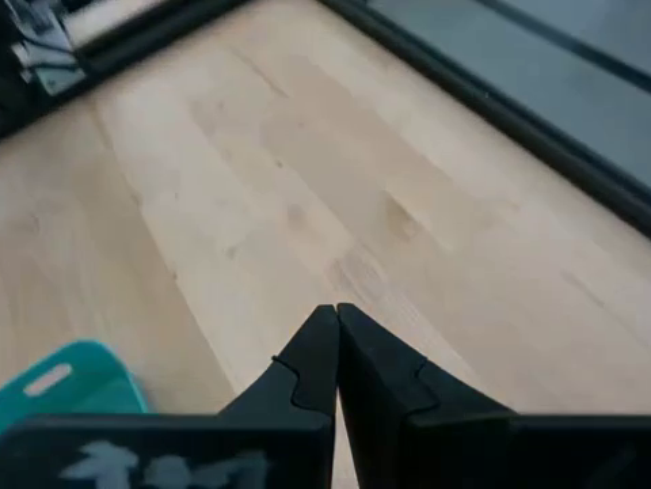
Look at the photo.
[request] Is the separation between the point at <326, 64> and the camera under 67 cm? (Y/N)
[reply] Y.
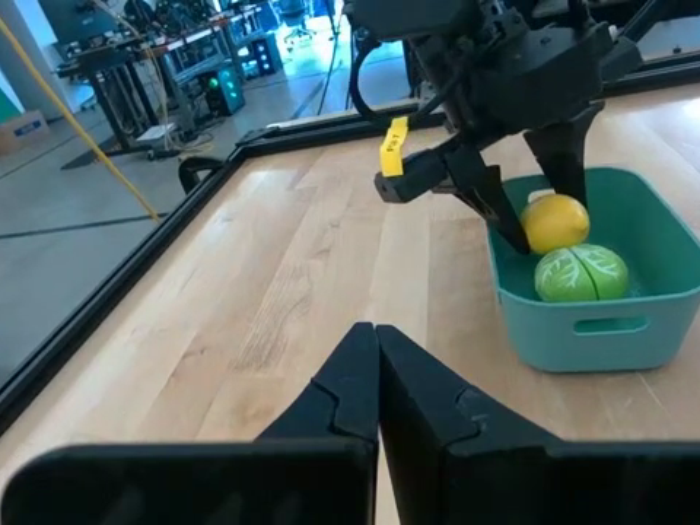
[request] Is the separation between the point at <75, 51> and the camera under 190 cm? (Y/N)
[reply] N.
